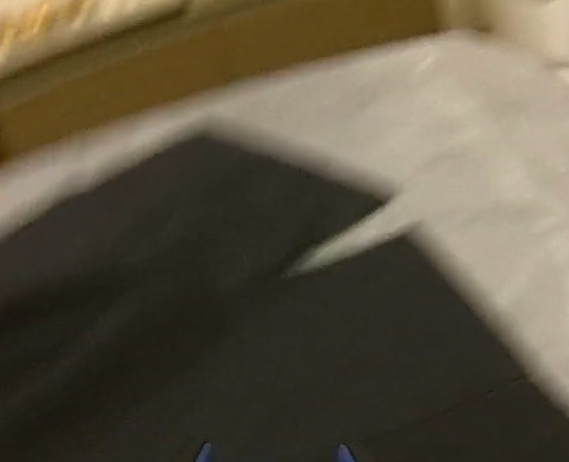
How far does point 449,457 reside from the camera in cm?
20.3

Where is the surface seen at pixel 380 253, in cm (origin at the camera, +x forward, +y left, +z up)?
(32.0, -5.1, -1.1)

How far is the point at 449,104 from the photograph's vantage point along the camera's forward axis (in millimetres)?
468

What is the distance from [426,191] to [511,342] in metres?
0.14

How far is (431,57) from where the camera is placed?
0.56 meters

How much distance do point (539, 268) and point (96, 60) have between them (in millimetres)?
1363

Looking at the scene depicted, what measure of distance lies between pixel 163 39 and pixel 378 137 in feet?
3.75

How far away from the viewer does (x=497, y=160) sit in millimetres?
382

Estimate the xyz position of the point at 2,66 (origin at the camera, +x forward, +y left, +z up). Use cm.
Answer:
(141.3, 70.7, 44.2)

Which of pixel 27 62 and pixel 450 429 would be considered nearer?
pixel 450 429

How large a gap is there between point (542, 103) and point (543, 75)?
0.07m

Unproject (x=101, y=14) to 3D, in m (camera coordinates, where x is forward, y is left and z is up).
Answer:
(1.521, 0.479, 0.592)

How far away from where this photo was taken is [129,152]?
0.51 metres

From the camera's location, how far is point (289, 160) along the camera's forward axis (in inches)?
16.92

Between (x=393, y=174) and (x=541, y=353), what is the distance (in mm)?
177

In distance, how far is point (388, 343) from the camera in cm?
26.3

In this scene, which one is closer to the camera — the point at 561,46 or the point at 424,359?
the point at 424,359

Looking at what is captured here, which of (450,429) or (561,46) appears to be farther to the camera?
(561,46)

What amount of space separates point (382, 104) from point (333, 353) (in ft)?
0.92

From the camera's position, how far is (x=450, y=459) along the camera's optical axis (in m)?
0.20

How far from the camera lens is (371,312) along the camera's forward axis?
0.923ft
